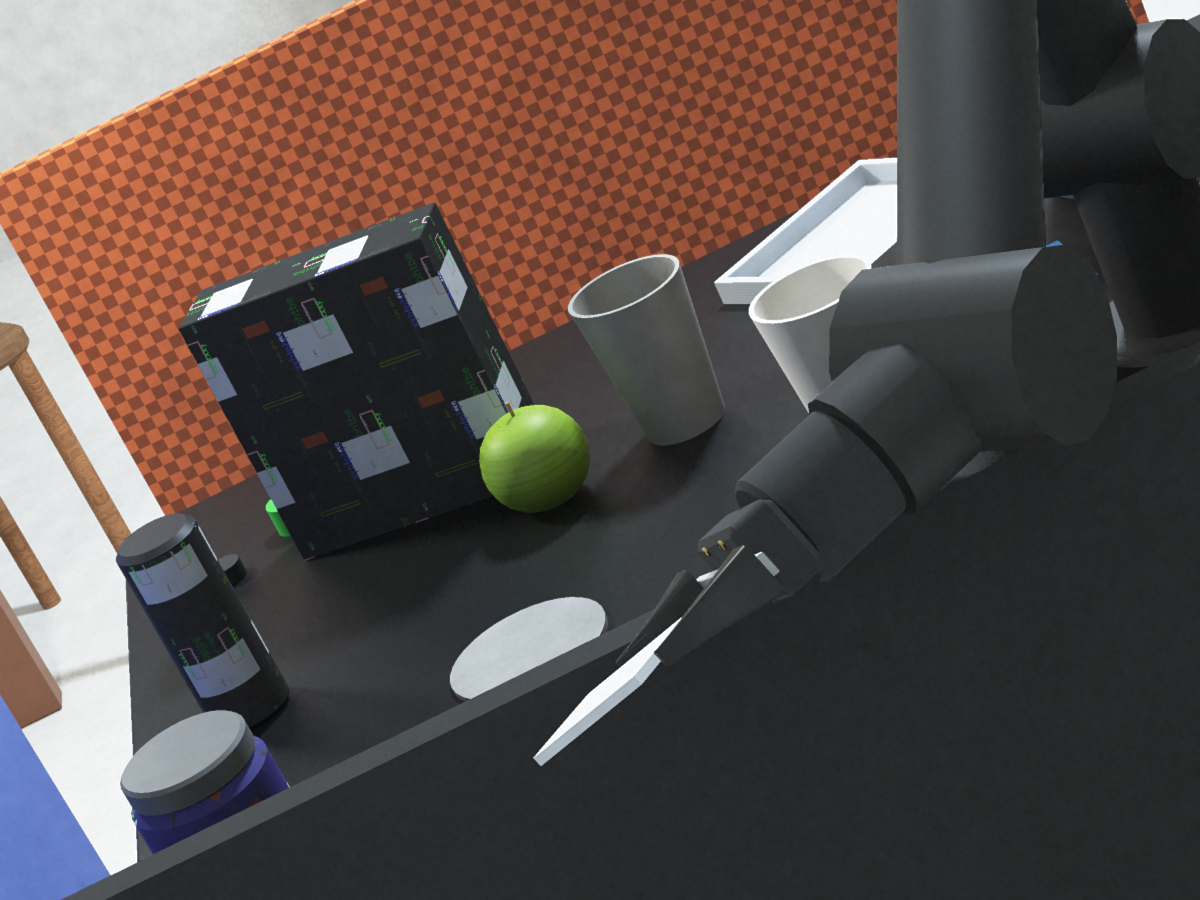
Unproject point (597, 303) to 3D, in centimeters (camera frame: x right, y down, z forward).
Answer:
(-0.2, -9.6, 173.5)

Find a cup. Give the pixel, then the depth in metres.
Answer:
(651, 346), 1.683 metres

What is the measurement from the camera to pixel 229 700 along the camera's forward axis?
160.3 centimetres

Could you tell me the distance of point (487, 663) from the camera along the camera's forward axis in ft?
5.097

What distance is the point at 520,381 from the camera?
1790mm

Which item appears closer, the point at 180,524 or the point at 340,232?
the point at 180,524

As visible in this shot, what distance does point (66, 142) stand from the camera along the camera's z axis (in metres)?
2.197

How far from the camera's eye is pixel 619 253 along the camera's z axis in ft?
7.559

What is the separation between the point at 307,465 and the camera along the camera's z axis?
1773 mm

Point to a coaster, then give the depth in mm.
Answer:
[525,643], 1555 mm

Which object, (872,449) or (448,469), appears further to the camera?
(448,469)

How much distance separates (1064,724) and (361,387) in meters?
0.625

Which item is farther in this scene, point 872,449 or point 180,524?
point 180,524

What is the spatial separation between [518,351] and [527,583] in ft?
1.261

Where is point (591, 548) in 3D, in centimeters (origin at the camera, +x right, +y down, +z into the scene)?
(-0.5, 6.1, 163.9)

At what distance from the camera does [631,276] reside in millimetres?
1738

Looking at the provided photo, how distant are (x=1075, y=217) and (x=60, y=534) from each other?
7.881ft

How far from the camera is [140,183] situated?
2207 mm

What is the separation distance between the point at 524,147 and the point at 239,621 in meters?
0.765
